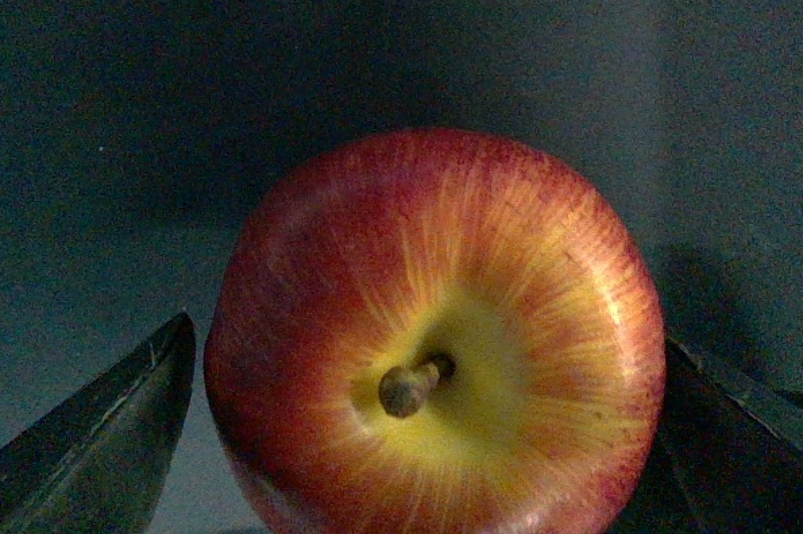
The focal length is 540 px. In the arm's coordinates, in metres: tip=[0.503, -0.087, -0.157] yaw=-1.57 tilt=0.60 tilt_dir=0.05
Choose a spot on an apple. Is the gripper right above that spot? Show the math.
Apple: pixel (346, 278)
Going straight down, the gripper lands at: (413, 337)
Gap right in the picture ≈ -0.011 m
Gap up in the picture ≈ 0.012 m
Picture right, in the arm's axes = (cos(yaw), sin(yaw)) = (cos(-1.57), sin(-1.57)) = (0.001, -1.000)
Picture up, in the arm's axes = (-sin(yaw), cos(yaw)) = (1.000, 0.001)
Move = gap right * picture right + gap up * picture up = -0.011 * (0.001, -1.000) + 0.012 * (1.000, 0.001) = (0.012, 0.011) m
Goal = tip + move = (0.503, -0.087) + (0.012, 0.011) = (0.515, -0.076) m
Length of the move = sqrt(0.012^2 + 0.011^2) = 0.016 m
Lined up (within 0.02 m)? 0.016 < 0.02, so yes
